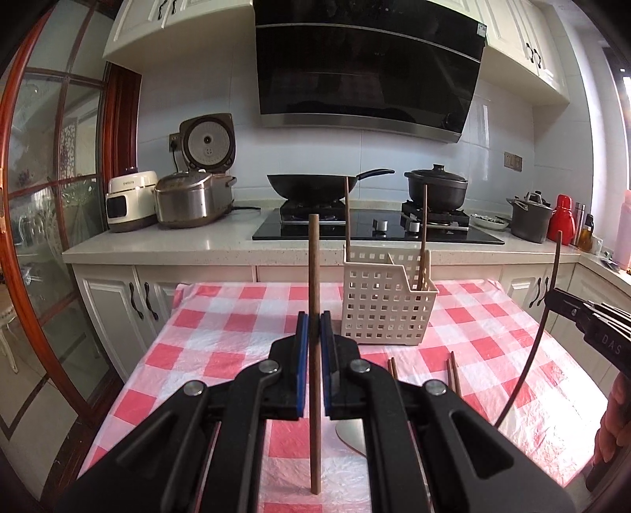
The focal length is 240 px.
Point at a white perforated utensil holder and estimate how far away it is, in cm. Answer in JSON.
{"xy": [384, 309], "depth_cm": 35.0}
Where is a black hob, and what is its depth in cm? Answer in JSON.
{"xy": [272, 230], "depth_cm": 67.2}
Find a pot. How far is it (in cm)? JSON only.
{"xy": [445, 188], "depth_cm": 70.2}
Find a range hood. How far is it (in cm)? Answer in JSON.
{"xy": [389, 66], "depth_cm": 67.7}
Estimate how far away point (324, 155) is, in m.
1.019
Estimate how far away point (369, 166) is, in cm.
104.2
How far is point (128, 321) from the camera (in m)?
0.638
